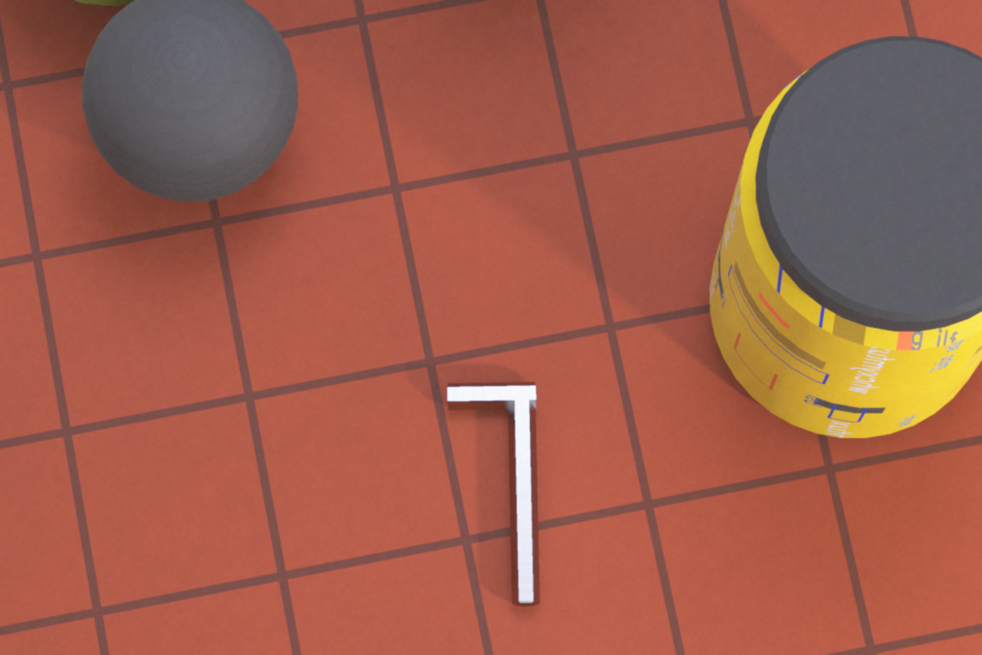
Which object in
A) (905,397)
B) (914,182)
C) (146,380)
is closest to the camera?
(914,182)

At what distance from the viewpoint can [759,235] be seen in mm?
879

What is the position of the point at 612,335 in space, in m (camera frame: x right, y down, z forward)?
(0.038, 0.003, 1.002)

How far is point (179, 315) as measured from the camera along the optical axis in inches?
39.47

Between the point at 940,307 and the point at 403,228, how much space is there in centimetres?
21.5

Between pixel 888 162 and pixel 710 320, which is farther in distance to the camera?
pixel 710 320

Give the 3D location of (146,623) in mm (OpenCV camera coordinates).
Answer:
(-106, 91, 979)

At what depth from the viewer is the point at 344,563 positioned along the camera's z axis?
984 mm

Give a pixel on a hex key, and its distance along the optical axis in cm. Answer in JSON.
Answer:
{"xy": [519, 473], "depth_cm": 98.3}

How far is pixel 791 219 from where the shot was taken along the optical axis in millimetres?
862

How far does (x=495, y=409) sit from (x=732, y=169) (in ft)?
0.359

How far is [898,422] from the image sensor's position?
974 mm

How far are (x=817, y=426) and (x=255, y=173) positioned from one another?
18.9 centimetres

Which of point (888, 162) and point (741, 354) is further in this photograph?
point (741, 354)

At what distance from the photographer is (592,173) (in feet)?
3.328

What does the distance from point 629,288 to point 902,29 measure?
124 millimetres

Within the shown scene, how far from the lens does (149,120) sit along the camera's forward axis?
955mm

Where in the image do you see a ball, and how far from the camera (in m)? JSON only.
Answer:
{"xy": [189, 97], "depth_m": 0.952}

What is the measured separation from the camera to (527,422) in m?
0.987
